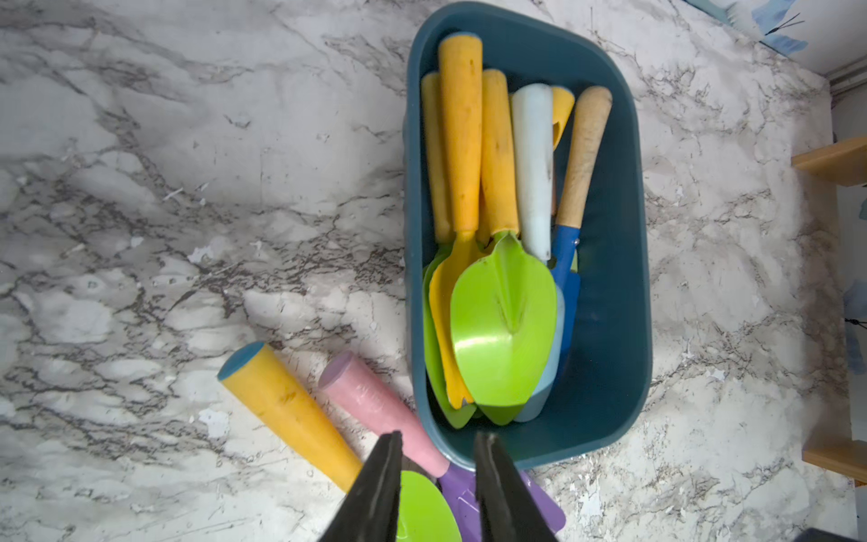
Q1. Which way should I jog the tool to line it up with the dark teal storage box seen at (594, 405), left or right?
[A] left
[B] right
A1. [B]

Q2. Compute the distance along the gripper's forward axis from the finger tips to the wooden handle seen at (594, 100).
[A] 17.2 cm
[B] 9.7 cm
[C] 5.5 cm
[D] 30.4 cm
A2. [A]

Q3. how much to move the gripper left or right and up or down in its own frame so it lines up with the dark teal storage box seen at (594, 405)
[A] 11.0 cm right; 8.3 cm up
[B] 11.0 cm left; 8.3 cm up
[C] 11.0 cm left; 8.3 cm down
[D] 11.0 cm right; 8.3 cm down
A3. [D]

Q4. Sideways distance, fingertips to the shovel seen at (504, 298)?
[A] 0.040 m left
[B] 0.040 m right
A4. [B]

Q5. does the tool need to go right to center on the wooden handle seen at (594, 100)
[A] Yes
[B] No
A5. [A]

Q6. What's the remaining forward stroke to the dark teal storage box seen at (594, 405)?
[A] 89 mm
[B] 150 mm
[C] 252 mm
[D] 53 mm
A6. [A]

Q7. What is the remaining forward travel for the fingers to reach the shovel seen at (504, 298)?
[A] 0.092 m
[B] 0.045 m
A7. [A]

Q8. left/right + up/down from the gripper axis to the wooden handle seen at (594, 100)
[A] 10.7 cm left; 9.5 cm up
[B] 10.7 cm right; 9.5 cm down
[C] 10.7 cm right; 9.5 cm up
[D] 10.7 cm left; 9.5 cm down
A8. [C]

